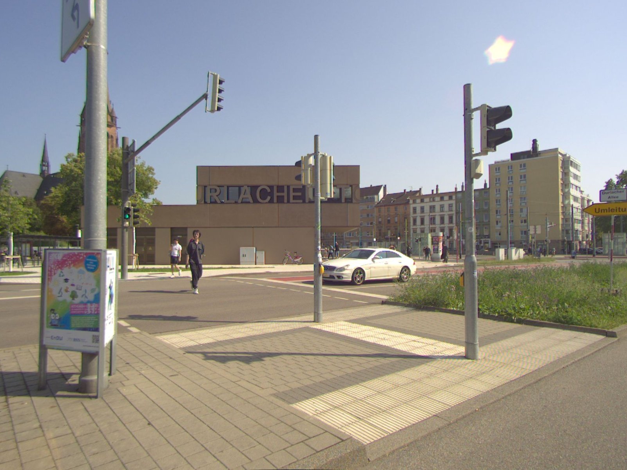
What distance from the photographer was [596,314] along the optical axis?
7.37 metres

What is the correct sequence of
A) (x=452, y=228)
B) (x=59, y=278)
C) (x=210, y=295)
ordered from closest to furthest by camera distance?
(x=59, y=278) → (x=210, y=295) → (x=452, y=228)

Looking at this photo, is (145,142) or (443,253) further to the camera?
(443,253)

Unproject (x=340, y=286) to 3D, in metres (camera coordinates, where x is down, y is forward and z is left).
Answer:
(1.69, 13.24, -0.91)

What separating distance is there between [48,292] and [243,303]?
602cm

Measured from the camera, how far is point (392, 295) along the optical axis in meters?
10.0

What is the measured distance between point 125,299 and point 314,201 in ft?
17.8

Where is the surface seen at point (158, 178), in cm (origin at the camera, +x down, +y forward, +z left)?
(-1114, 7762, 3172)

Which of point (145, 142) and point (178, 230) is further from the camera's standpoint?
point (178, 230)

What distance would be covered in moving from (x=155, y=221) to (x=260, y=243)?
838 cm

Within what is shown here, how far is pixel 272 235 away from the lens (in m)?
30.2

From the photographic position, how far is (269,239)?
3020 cm

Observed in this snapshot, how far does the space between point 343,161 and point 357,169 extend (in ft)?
4.37

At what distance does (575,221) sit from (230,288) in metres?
10.3

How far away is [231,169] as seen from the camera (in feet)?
98.9

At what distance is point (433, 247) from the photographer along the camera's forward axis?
127 feet

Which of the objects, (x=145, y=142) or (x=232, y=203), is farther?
(x=232, y=203)

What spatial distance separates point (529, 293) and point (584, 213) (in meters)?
4.35

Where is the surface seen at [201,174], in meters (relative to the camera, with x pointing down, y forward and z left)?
(-4.61, 30.05, 8.85)

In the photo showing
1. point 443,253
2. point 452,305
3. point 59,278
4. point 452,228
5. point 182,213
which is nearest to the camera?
point 59,278

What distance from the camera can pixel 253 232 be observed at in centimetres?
3011

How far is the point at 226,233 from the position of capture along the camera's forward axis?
98.5 feet

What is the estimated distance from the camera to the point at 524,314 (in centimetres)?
761
